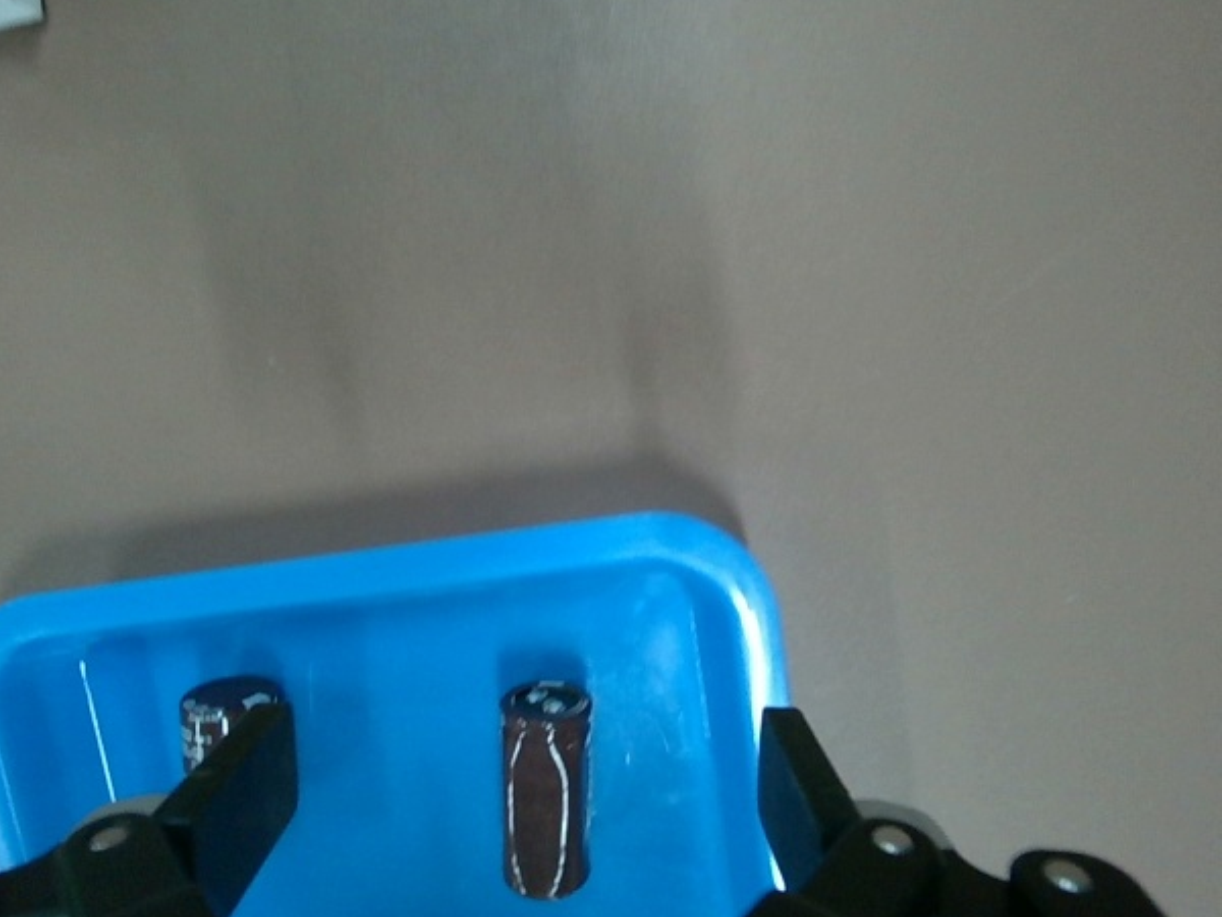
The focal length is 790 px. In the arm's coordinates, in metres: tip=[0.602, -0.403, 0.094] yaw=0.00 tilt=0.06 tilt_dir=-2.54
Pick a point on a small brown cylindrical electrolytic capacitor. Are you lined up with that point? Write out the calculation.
Small brown cylindrical electrolytic capacitor: at (544, 716)
Spot straight below the gripper: (560, 600)
Gap right in the picture ≈ -0.004 m
Gap up in the picture ≈ -0.029 m
Picture right, in the arm's axes = (cos(yaw), sin(yaw)) = (cos(0.00), sin(0.00)) = (1.000, 0.000)
Picture up, in the arm's axes = (-sin(yaw), cos(yaw)) = (0.000, 1.000)
Move = gap right × picture right + gap up × picture up = -0.004 × (1.000, 0.000) + (-0.029) × (0.000, 1.000) = (-0.004, -0.029) m
Target = tip + move = (0.602, -0.403) + (-0.004, -0.029) = (0.598, -0.432) m
Distance to move = √((-0.004)² + (-0.029)²) = 0.029 m
Lined up (within 0.02 m)? 0.029 ≥ 0.02, so no
